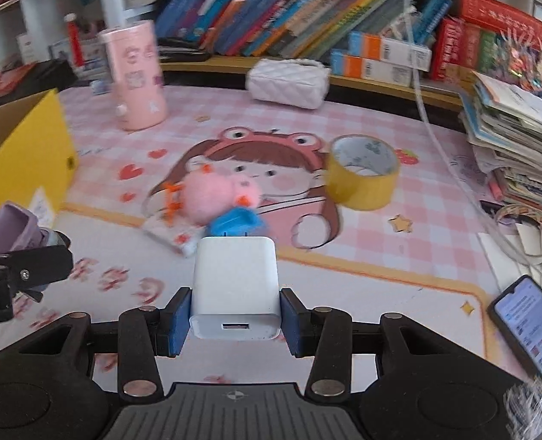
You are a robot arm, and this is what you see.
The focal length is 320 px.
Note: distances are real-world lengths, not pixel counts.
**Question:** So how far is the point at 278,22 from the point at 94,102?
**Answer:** 15.6 in

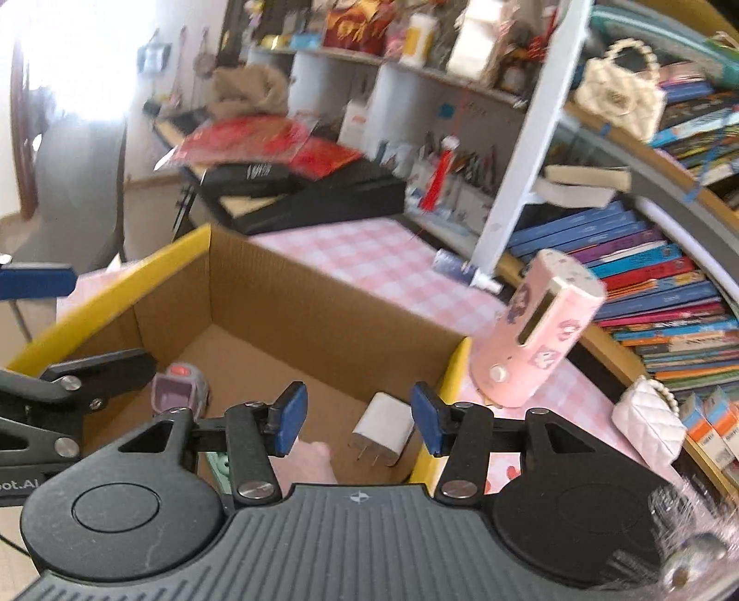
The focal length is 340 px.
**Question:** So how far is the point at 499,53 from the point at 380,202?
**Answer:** 14.1 in

